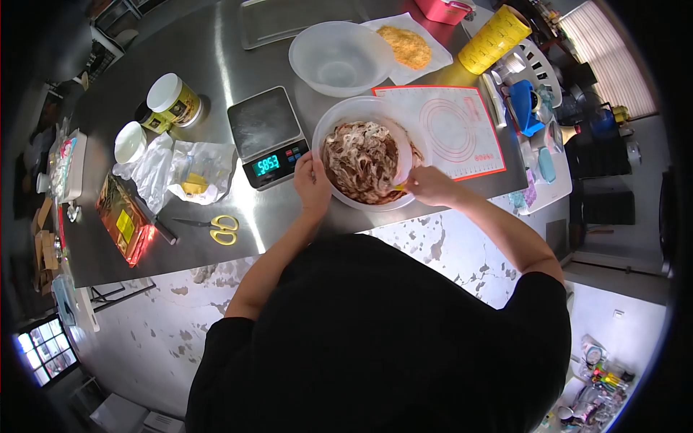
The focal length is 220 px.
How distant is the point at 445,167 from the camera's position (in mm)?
544

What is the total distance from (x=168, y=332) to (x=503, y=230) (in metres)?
2.287

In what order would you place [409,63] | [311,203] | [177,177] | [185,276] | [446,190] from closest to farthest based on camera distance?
1. [446,190]
2. [311,203]
3. [177,177]
4. [409,63]
5. [185,276]

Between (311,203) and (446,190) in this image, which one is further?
(311,203)

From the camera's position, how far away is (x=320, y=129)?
406mm

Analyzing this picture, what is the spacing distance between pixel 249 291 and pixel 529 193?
3.222 ft

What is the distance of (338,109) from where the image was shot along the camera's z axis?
0.411 meters

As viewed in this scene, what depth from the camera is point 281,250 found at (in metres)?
0.355

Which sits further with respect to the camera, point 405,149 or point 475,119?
point 475,119

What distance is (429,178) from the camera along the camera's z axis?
338mm

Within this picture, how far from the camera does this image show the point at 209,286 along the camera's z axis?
130.8cm

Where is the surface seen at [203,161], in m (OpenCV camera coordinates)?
(-0.349, -0.150, 0.479)

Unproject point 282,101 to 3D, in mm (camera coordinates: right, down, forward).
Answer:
(-131, -275, 448)

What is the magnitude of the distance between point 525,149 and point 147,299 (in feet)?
9.119

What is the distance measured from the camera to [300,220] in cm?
38.1

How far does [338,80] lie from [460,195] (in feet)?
1.471

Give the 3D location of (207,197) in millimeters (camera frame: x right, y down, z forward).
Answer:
(-311, -53, 455)

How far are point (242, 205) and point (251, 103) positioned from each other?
4.149ft

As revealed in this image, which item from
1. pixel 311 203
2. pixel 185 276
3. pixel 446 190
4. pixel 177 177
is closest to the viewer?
pixel 446 190

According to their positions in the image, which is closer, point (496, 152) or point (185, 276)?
point (496, 152)

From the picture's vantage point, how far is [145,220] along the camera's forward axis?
46.3 centimetres

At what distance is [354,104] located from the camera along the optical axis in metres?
0.427

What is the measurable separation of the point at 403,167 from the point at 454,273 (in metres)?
1.325
